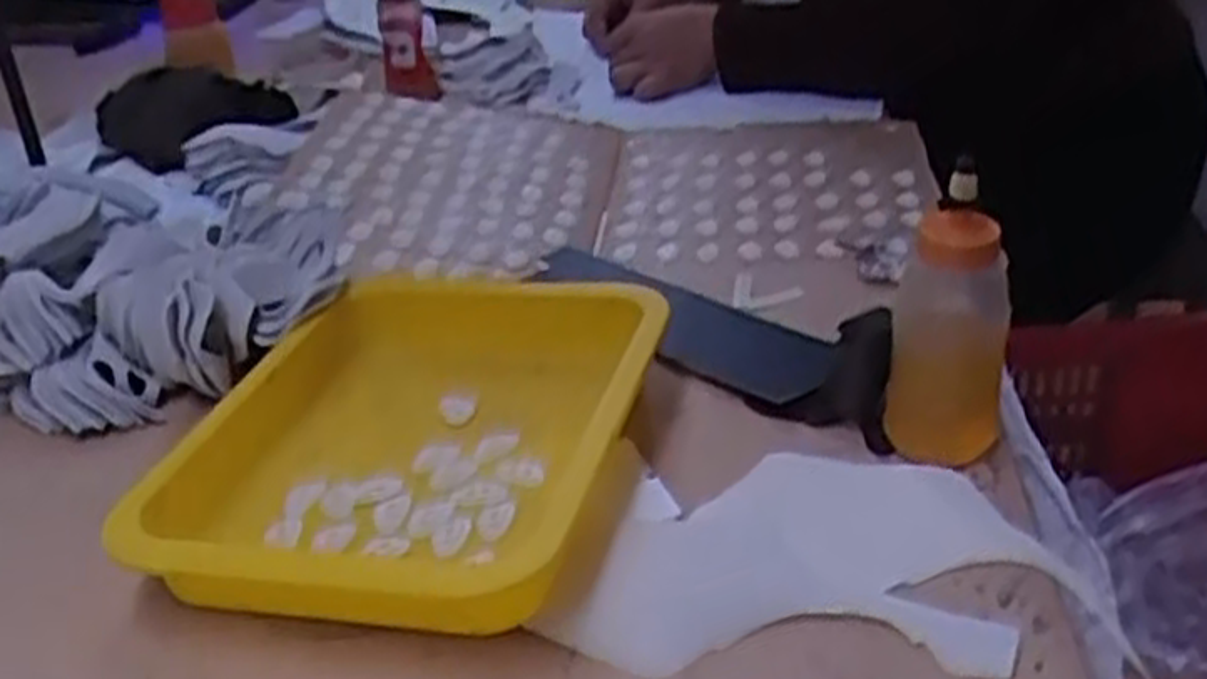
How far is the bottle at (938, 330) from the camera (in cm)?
58.0
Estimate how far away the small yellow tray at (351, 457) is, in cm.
60.5
